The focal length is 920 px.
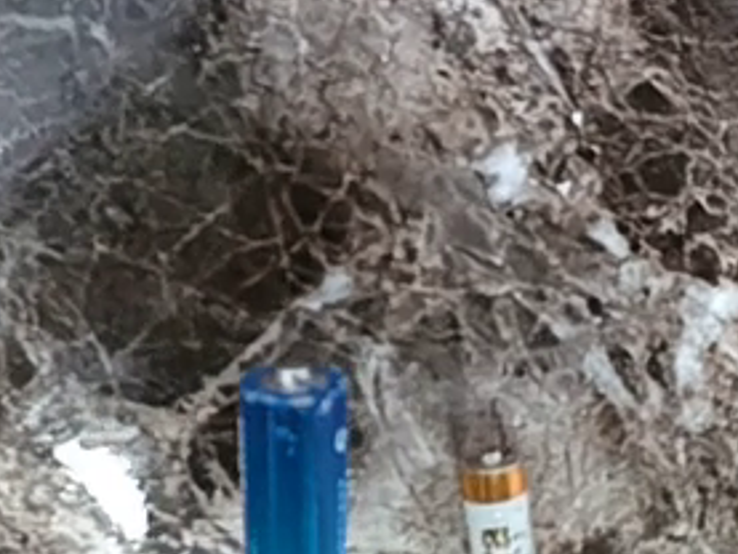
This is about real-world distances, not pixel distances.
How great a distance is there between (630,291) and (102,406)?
86mm

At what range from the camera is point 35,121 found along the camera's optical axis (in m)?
0.13

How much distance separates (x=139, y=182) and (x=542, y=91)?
6.4cm

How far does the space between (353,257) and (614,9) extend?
0.187 feet

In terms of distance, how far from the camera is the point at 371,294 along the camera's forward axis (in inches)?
5.52

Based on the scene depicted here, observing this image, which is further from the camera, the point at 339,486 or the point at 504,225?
the point at 504,225

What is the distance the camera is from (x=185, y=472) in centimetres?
14.2

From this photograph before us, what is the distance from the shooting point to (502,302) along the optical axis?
0.466 ft

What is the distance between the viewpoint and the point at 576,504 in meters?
0.15

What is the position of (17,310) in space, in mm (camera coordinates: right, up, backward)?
(-55, -6, -137)

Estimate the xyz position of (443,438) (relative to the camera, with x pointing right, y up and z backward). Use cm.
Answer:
(1.2, -2.6, -14.4)

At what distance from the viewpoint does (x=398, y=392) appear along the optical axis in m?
0.14

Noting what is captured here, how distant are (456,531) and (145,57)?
90 mm

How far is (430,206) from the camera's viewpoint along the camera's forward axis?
0.14 m

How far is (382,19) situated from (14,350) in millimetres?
78

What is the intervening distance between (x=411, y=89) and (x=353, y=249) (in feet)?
0.09

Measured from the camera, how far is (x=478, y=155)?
13.9 centimetres

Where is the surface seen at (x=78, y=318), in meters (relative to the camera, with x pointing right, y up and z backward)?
(-0.045, -0.007, -0.138)

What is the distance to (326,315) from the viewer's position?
140 millimetres

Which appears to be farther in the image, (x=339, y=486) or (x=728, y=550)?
(x=728, y=550)
